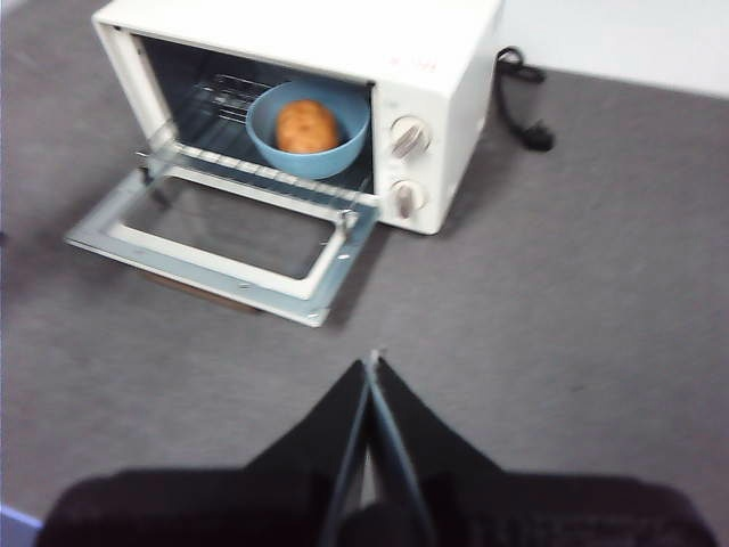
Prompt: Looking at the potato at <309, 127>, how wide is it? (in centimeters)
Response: Somewhere near 6.1 centimeters.

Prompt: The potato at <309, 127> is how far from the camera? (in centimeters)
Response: Somewhere near 49.0 centimeters.

